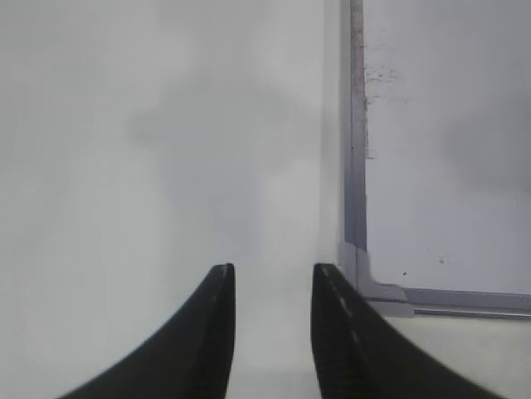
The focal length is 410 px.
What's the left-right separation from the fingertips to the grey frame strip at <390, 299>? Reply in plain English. Laterally, the grey frame strip at <390, 299> lies away from the gripper tips by 82 mm right.
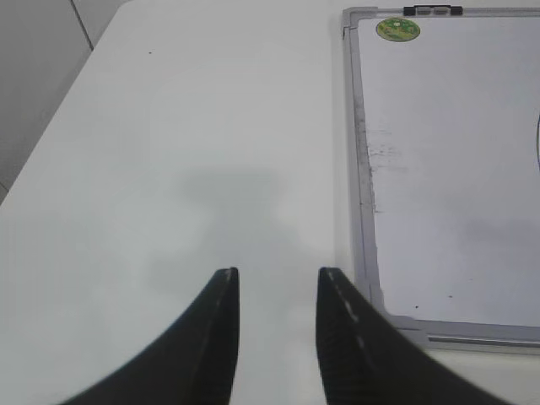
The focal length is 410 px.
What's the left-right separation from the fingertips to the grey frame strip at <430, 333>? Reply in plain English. Laterally, the grey frame strip at <430, 333> lies away from the gripper tips by 110 mm right.
